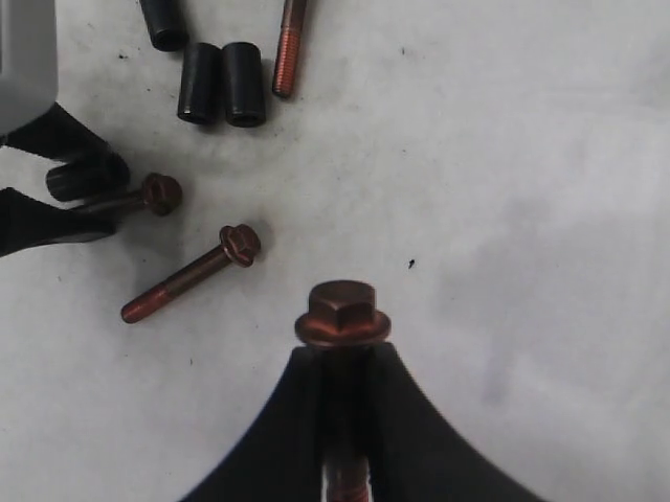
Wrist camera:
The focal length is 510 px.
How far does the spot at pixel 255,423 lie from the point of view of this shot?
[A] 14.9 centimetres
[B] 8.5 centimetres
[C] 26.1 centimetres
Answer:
B
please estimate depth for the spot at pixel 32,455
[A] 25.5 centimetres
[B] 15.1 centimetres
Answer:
A
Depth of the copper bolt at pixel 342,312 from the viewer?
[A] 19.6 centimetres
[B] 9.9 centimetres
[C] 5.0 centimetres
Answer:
B
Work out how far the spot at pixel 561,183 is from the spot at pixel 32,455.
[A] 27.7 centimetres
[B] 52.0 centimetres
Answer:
A
